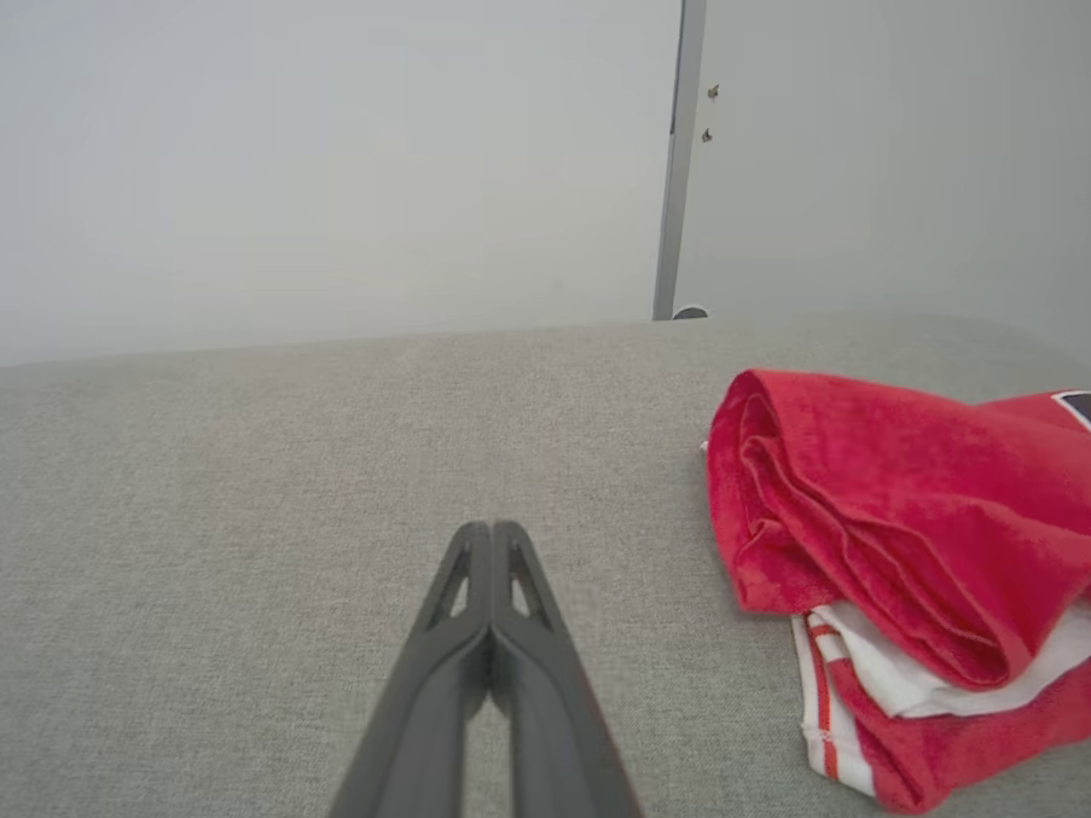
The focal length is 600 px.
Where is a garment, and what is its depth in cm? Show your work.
Position in the image: (958, 523)
Edge pixels: (982, 406), (982, 777)
Span in the image = 777 - 406 = 371 px
Real span: about 13.0 cm
Distance = focal length * real span / span in the image = 600 * 13.0 / 371 = 21.0 cm
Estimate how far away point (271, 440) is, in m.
0.341
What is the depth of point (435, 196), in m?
0.586
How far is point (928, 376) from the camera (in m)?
0.360
